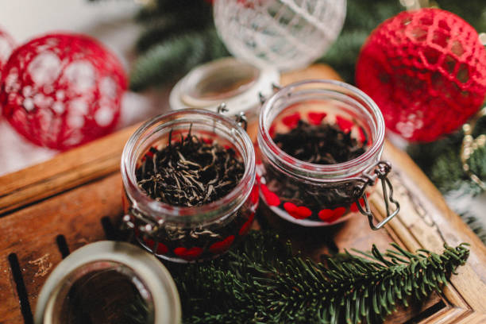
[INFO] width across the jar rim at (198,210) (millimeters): 77
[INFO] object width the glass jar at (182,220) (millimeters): 80
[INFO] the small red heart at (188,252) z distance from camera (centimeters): 36
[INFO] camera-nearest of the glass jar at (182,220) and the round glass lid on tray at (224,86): glass jar
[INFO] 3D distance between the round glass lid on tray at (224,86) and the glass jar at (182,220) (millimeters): 173
